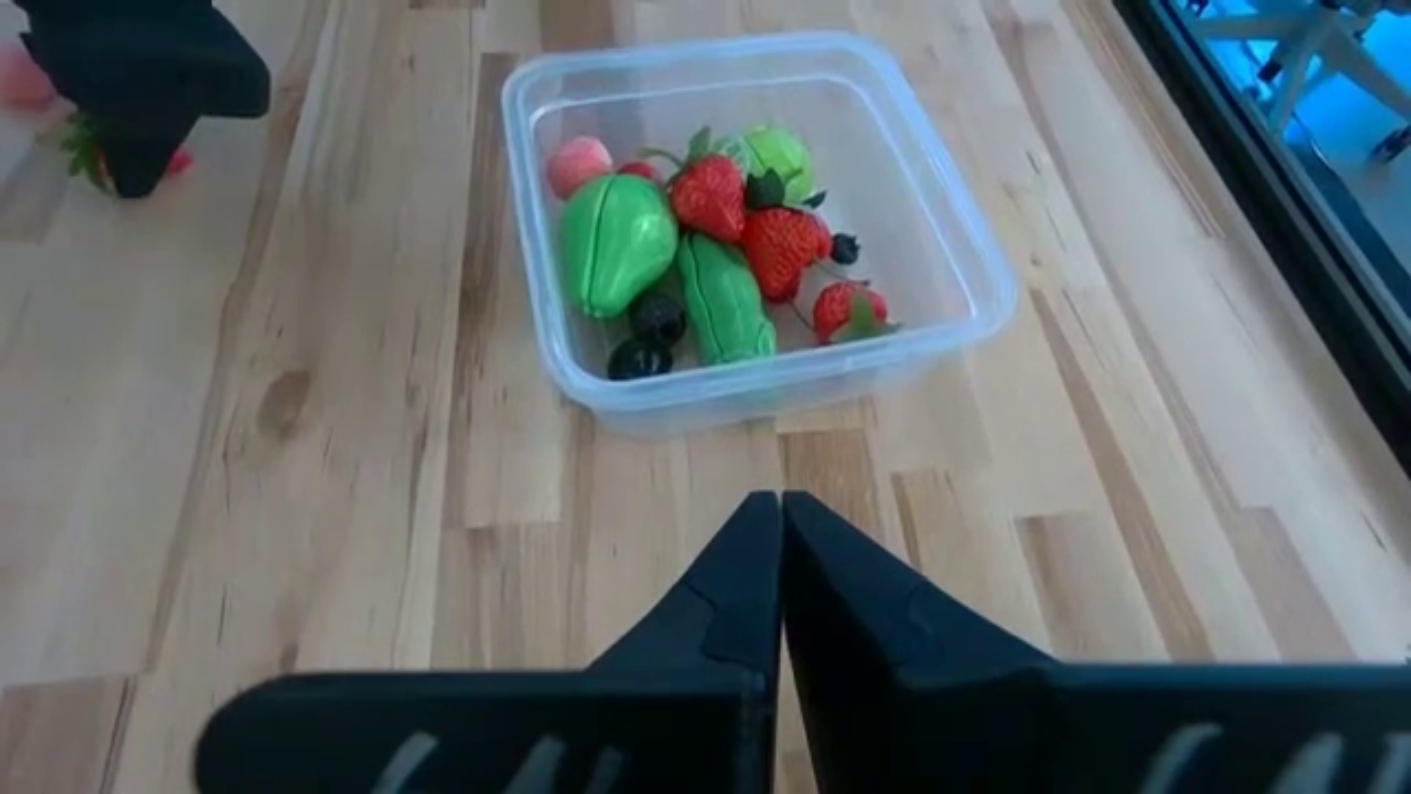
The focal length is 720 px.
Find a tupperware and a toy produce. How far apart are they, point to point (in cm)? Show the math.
Tupperware: at (816, 84), depth ≈ 33.4 cm
Toy produce: at (620, 221), depth ≈ 29.1 cm
Difference across the image ≈ 11.4 cm
Depth difference = 33.4 − 29.1 = 4.3 cm
Straight-line distance = √(difference across the image² + depth difference²) = √(11.4² + 4.3²) = 12.2 cm
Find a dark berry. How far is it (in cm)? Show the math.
Location: (640, 360)
Opposite edges: (609, 361), (670, 353)
Size in pixels = √((670 − 609)² + (361 − 353)²) = 62 px
Actual size ≈ 2.6 cm
Distance from the camera = focal length × actual size / size in pixels = 720 × 2.6 / 62 = 30.2 cm
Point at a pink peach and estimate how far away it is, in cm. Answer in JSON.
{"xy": [580, 162], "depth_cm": 30.9}
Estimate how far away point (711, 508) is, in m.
0.282
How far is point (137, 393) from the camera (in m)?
0.283
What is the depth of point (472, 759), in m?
0.036
